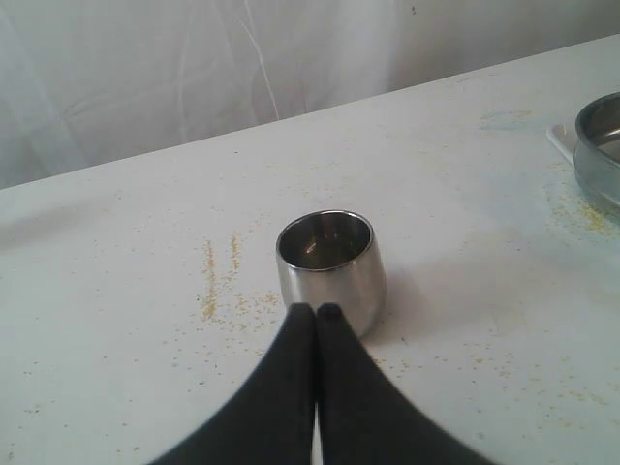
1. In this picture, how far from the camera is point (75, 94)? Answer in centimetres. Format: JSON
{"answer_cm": 72.9}
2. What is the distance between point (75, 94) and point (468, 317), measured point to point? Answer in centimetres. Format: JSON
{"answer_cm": 66.0}
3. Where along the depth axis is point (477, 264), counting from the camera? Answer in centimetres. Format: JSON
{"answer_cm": 37.4}
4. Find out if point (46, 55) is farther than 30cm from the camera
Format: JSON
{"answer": true}
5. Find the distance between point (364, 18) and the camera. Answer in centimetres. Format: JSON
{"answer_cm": 74.1}
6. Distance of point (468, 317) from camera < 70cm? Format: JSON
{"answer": true}
